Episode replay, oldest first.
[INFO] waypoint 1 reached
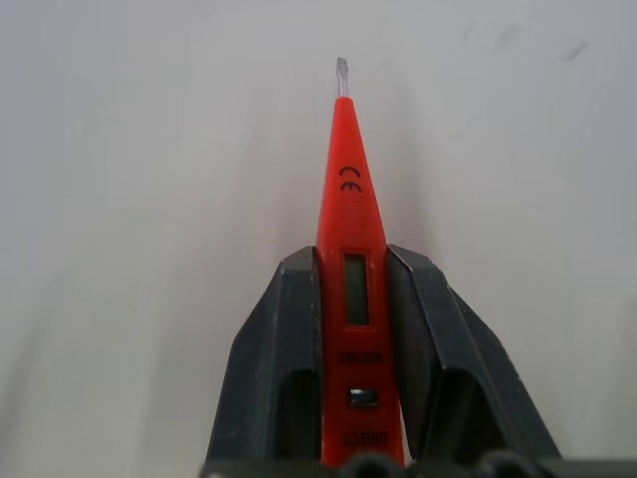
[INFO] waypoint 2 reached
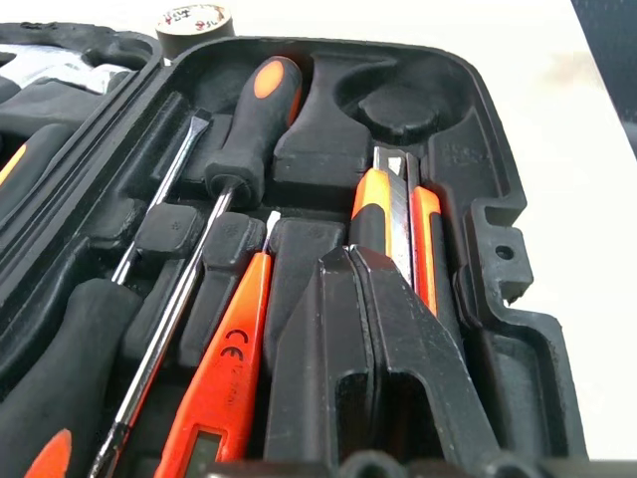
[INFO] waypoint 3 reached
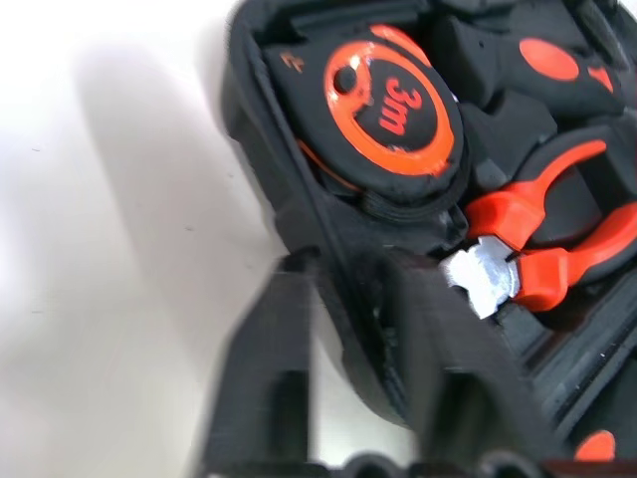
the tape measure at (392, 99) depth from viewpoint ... 11.6 cm.
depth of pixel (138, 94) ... 12.1 cm.
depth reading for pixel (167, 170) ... 11.8 cm.
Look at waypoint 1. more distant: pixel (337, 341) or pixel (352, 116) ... Pixel (352, 116).
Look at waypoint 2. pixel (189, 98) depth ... 17.0 cm.
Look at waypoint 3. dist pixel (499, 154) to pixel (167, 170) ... 10.8 cm.
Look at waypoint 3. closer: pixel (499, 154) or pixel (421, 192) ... Pixel (421, 192).
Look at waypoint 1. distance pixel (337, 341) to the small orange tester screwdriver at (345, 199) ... 3.3 cm.
